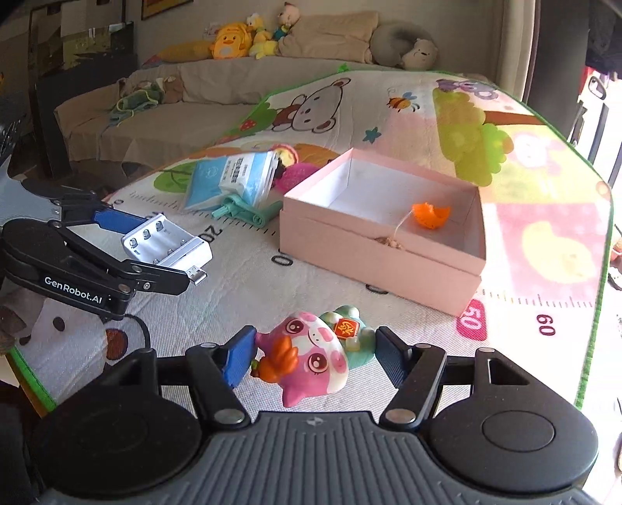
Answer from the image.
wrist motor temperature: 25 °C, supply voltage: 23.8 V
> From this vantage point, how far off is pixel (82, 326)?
It's 7.9 in away.
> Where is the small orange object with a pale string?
It is in the open box on the mat.
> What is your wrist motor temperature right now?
25 °C
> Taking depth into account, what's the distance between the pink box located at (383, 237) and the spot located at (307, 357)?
Somewhere around 6.2 in.
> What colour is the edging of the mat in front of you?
The edging of the mat is green.
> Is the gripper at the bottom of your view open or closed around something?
Closed around toys
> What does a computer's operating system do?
It manages the computer's hardware and lets other programs run on it.
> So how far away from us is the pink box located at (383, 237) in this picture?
9.6 in from the camera.
